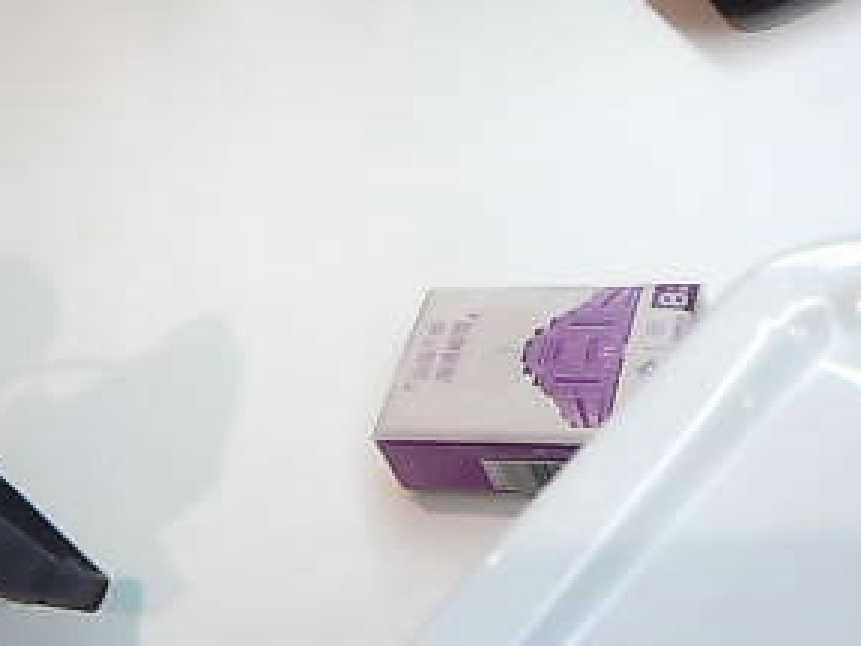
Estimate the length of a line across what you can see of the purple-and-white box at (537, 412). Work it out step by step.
True size ≈ 5.3 cm
Edge pixels: (534, 288), (539, 485)
Size in pixels = √((539 − 534)² + (485 − 288)²) = 197 px
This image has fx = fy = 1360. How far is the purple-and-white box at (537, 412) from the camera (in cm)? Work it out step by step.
Depth = focal length × true size ÷ size in pixels = 1360 × 5.3 ÷ 197 = 36.6 cm
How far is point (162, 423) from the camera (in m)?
0.417
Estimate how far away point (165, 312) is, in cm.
46.1
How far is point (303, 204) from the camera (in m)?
0.482
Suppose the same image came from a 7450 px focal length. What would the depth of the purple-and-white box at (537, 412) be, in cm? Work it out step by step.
Depth = focal length × true size ÷ size in pixels = 7450 × 5.3 ÷ 197 = 200.4 cm
